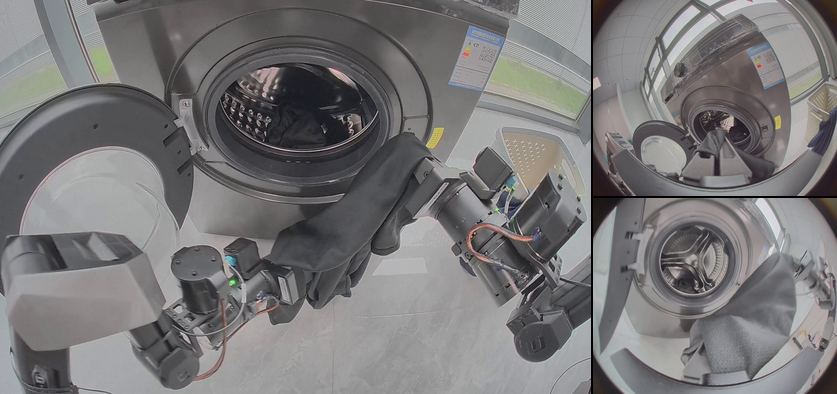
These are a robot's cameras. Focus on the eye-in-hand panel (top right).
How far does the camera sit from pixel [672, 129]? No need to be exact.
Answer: It's about 12 in away.
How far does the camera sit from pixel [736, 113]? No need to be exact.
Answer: It's about 8 in away.
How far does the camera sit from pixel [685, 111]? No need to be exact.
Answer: It's about 12 in away.
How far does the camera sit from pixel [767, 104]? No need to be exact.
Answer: It's about 6 in away.
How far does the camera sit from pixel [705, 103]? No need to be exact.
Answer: It's about 10 in away.
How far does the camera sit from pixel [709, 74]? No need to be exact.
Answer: It's about 8 in away.
